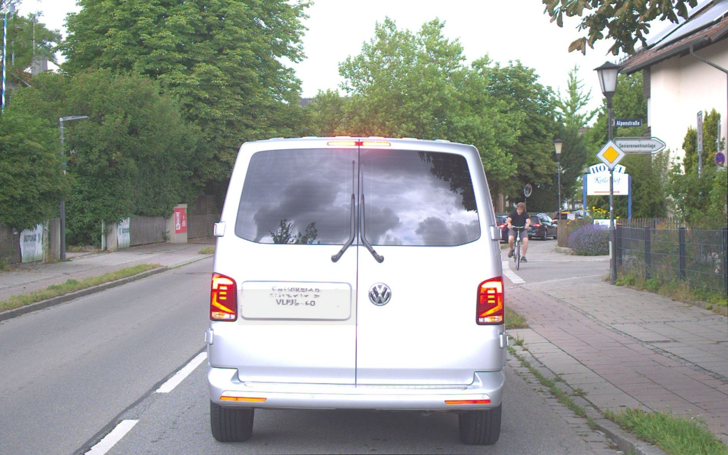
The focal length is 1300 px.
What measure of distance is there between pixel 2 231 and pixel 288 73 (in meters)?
32.1

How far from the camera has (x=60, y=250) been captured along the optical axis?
107ft

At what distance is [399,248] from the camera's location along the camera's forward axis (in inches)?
300

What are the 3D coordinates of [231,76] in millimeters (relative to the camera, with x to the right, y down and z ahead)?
(-5272, -5923, 52778)

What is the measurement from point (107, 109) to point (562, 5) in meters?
31.5

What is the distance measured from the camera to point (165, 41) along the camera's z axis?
52284mm

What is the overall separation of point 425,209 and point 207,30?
4730cm

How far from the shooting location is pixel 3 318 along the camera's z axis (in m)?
17.0

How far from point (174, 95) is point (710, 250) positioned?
102 ft

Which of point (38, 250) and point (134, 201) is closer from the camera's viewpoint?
point (38, 250)

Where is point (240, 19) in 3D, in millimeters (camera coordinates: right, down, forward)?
(-5062, -8459, 54288)

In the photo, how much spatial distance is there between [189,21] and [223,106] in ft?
12.0

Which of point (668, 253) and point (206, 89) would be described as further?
point (206, 89)

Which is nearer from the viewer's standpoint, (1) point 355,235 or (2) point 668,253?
(1) point 355,235

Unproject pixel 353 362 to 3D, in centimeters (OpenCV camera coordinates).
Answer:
(-5, 80, 753)

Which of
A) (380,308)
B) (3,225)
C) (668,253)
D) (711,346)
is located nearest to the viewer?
(380,308)

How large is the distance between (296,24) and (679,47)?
18.0 metres

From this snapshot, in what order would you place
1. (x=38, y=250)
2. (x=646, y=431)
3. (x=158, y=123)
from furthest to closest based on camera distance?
(x=158, y=123)
(x=38, y=250)
(x=646, y=431)

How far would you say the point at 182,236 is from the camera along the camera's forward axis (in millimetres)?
51595

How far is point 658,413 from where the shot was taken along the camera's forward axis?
31.2 ft

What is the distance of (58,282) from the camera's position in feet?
81.4

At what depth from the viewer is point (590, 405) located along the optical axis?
33.5ft

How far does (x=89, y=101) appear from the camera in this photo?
137 feet
